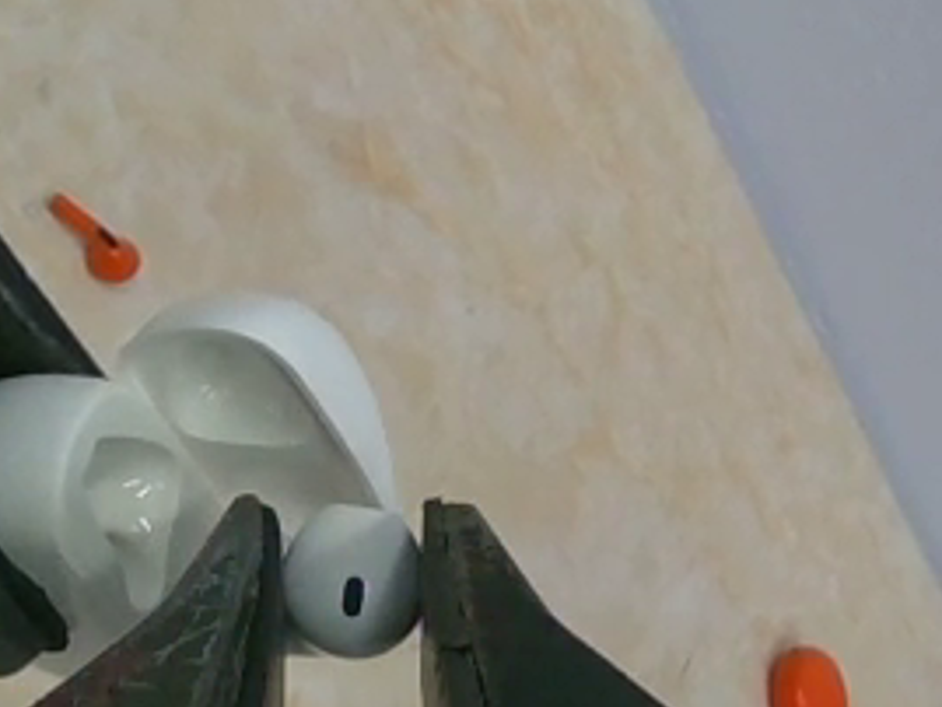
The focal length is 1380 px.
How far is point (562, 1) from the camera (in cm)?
63.8
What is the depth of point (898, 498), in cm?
79.8
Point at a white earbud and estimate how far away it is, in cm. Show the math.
Pixel: (351, 565)
Endpoints: (351, 505), (351, 656)
Apparent span = 656 − 505 = 151 px
Real span ≈ 1.6 cm
Distance = focal length × real span ÷ apparent span = 1380 × 1.6 ÷ 151 = 14.6 cm
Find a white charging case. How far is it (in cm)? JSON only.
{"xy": [103, 481], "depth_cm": 14.0}
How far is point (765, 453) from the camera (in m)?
0.69
